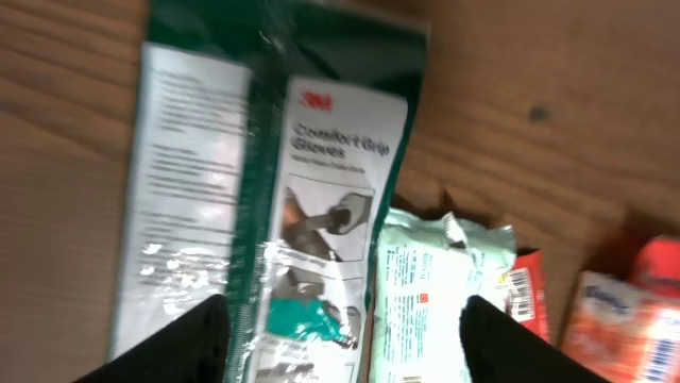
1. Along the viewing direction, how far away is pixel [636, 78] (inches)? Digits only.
8.8
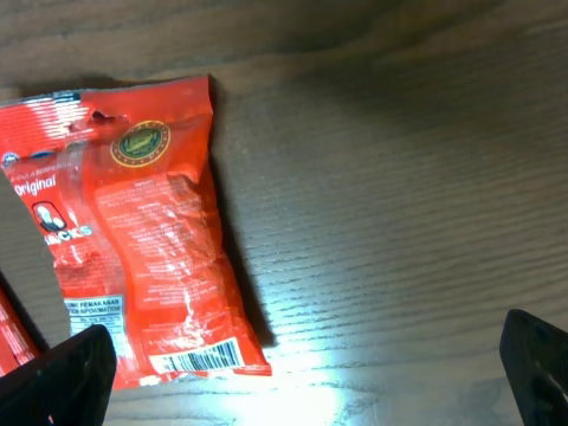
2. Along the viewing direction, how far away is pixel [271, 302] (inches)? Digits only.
8.5
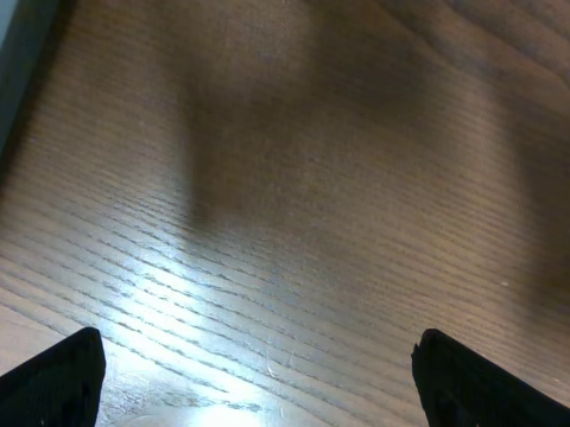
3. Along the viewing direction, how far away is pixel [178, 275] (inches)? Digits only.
6.9
